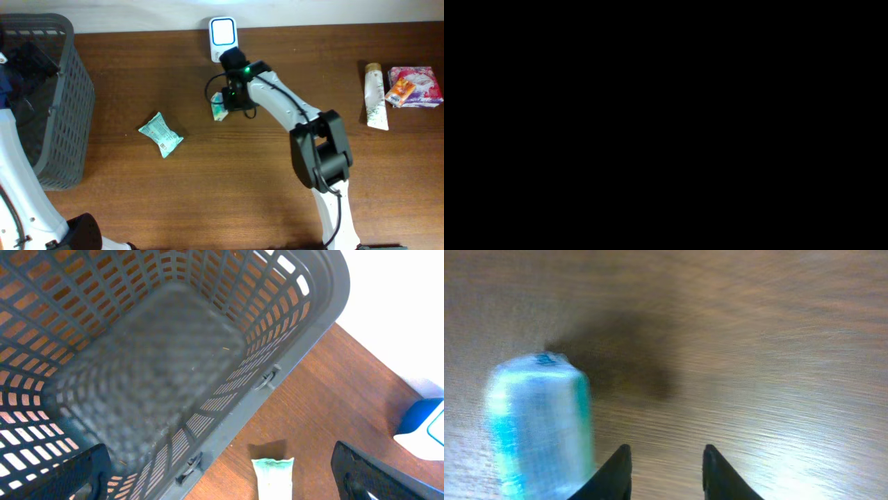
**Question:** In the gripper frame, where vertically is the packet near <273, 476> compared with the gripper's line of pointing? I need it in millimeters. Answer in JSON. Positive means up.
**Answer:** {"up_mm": -312}

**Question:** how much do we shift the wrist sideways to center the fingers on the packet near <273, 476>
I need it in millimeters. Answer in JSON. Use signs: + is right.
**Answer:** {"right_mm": 101}

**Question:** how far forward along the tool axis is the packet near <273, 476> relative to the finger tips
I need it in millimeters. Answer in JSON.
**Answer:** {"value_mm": 250}

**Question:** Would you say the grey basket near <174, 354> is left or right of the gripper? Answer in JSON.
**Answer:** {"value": "left"}

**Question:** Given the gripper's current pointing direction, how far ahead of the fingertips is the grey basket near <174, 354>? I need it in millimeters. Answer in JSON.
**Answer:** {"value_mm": 356}

